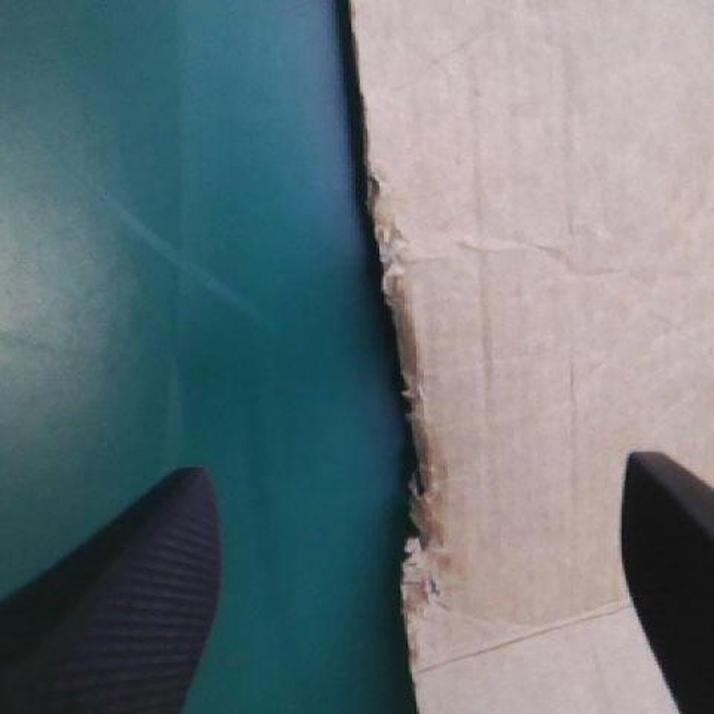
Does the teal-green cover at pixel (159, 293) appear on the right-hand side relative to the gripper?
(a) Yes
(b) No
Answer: b
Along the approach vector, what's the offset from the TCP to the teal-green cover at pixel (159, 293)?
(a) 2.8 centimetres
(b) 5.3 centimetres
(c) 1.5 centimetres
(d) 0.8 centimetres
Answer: b
